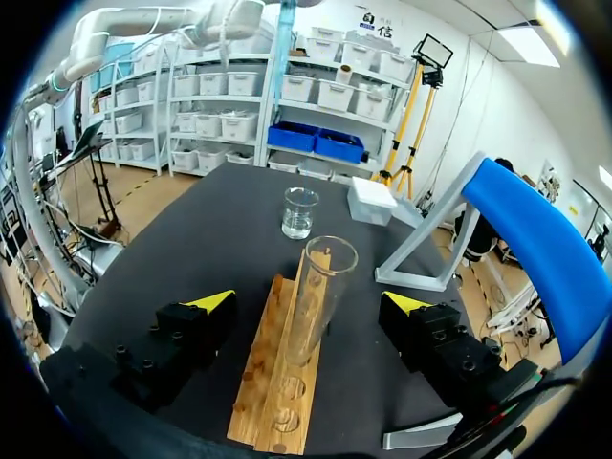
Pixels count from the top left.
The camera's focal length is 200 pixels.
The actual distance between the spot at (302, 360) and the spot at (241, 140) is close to 185cm.
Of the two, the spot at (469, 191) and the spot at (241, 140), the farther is the spot at (241, 140).
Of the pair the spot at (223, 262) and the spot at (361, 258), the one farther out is the spot at (361, 258).
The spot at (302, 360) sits 13cm from the camera.
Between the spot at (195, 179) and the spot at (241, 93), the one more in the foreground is the spot at (241, 93).
